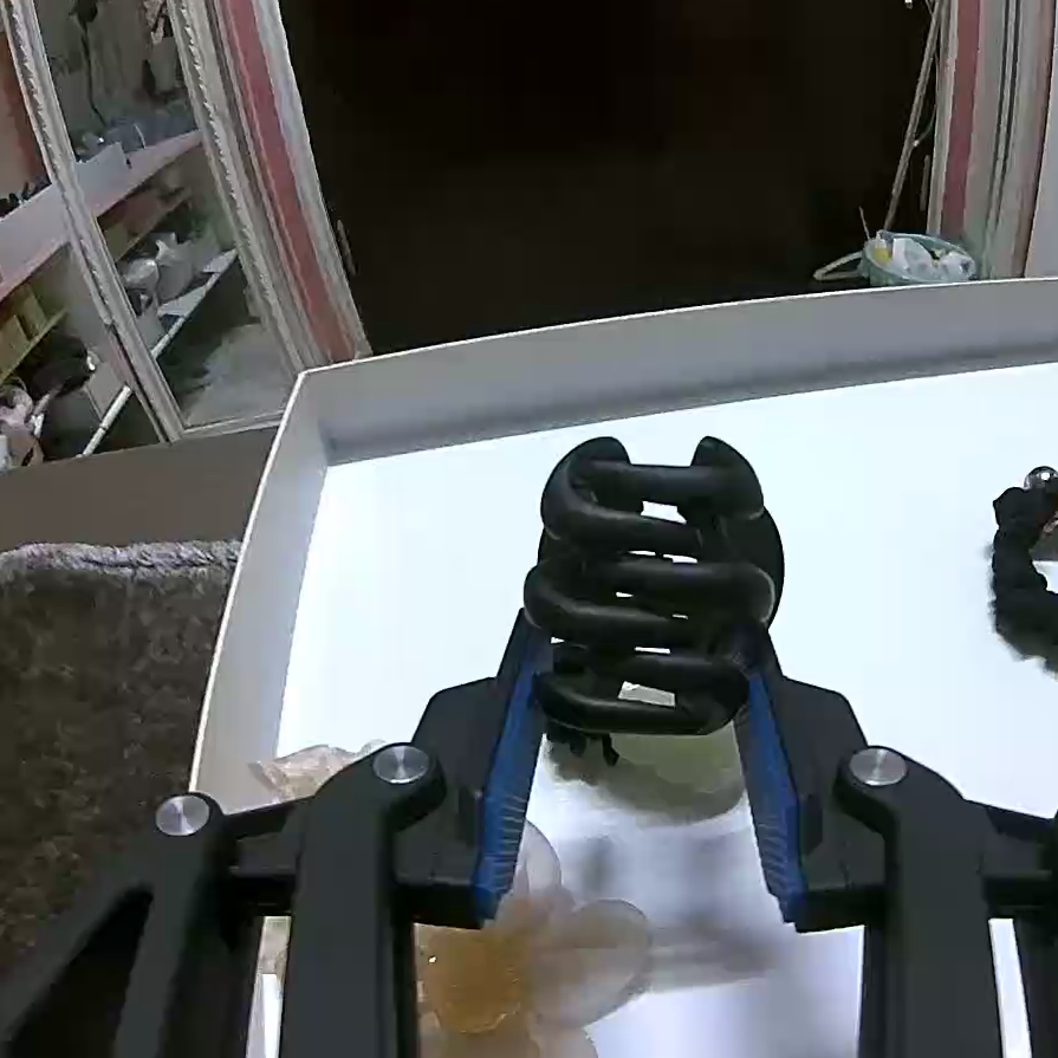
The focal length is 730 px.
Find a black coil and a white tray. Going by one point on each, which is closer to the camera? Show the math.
Black coil: pixel (638, 596), depth ≈ 10.4 cm
White tray: pixel (882, 415), depth ≈ 24.6 cm
Depths: 10.4 < 24.6
Closer: black coil
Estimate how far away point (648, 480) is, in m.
0.108
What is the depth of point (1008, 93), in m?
1.208
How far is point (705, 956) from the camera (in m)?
0.120
